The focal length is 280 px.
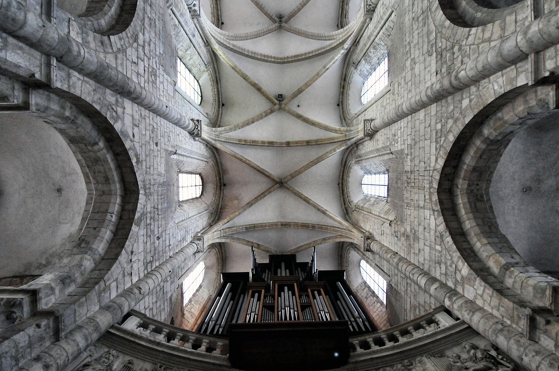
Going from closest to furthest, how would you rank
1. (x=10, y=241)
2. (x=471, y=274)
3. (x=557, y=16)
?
(x=557, y=16)
(x=471, y=274)
(x=10, y=241)

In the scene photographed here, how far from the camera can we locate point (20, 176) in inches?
326

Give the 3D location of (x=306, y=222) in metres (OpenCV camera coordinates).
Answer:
(1.39, 1.89, 14.41)

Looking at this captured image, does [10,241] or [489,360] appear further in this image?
[10,241]

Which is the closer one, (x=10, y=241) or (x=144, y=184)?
(x=144, y=184)

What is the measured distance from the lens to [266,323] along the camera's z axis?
5.94m

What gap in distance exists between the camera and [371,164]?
39.6 feet

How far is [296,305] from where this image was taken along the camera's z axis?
8.98 meters

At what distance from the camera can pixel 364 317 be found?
9035 mm

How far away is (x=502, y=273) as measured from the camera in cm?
546

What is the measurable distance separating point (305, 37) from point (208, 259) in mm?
12314

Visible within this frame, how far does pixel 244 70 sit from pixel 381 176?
8.32 metres

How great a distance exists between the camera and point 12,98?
13.4 feet

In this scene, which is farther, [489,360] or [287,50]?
[287,50]

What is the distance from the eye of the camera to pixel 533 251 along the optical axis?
805 cm

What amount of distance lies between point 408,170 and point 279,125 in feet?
26.1

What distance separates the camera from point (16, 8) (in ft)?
11.7

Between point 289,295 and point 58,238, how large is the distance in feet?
24.6

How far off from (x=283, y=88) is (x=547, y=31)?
38.6 ft

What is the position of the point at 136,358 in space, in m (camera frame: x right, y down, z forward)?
(-2.69, 3.24, 5.36)

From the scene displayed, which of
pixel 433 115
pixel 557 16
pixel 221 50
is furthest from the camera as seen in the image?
pixel 221 50

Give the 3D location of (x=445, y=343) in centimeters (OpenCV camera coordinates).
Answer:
(327, 312, 556)

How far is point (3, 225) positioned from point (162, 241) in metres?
4.74
